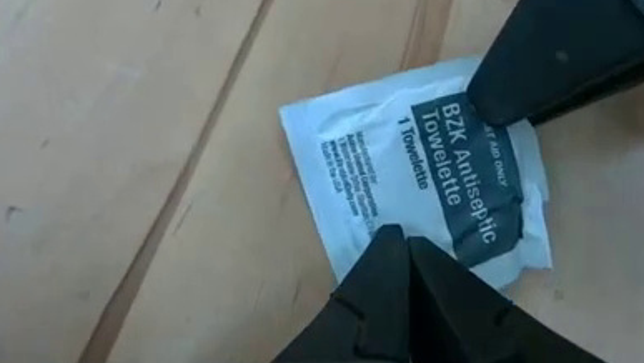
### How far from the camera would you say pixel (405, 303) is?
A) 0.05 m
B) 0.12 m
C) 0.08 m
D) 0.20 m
C

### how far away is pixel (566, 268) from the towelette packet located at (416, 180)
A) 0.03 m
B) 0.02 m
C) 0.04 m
C

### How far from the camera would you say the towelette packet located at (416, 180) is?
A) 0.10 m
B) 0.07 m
A

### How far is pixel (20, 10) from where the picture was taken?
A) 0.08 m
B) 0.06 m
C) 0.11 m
A

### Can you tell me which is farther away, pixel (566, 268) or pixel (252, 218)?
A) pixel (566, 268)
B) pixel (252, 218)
A

